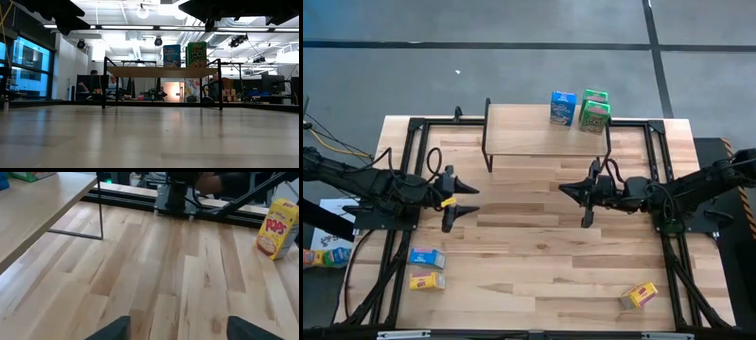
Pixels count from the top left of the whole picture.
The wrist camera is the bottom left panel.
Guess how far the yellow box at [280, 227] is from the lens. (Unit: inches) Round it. 20 inches
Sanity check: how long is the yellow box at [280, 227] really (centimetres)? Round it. 13 centimetres
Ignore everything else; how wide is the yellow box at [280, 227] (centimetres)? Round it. 8 centimetres
